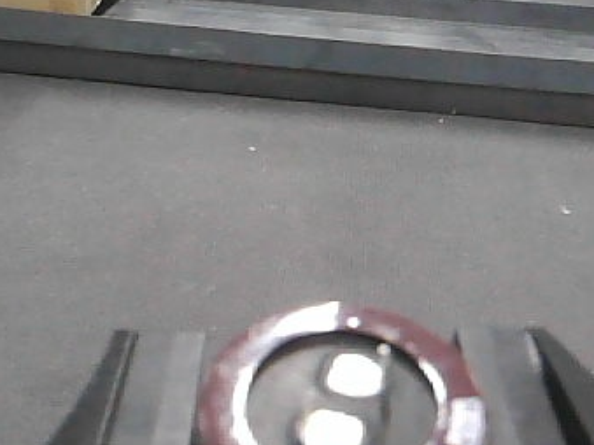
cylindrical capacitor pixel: x=344, y=438
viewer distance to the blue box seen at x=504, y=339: blue box not visible
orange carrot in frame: no
